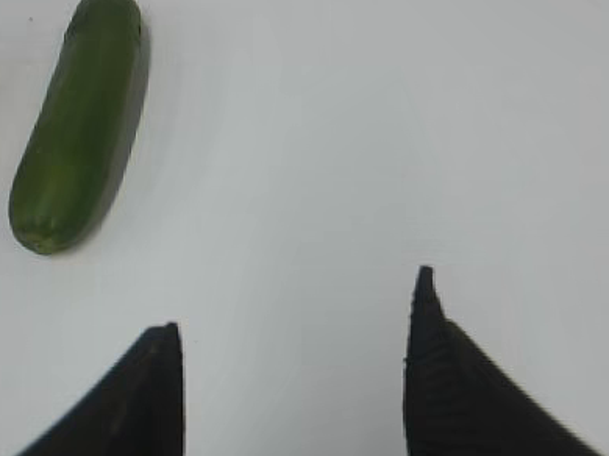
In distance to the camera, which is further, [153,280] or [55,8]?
[55,8]

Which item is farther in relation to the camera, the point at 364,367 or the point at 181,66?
the point at 181,66

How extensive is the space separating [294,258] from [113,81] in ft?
0.436

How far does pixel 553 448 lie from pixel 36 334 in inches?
12.44

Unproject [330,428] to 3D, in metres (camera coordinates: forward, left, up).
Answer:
(0.343, -0.011, -0.089)

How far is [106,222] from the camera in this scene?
0.395m

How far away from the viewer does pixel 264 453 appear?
0.335m

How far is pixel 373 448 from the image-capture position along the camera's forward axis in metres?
0.339

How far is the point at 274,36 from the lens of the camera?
1.563ft

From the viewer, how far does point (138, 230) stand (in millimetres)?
393

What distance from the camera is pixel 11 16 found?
0.472 m

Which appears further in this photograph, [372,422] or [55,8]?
[55,8]

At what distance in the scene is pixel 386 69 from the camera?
1.532ft

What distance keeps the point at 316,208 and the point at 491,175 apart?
101 millimetres

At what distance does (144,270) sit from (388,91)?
182 mm

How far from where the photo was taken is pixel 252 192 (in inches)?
16.14

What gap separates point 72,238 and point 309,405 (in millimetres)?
137

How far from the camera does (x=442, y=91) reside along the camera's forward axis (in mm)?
459

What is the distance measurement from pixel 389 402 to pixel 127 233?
15.6cm

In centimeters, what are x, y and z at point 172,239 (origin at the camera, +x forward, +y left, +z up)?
(39.1, 6.7, -0.6)

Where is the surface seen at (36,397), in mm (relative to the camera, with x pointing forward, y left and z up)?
(342, 118, -75)
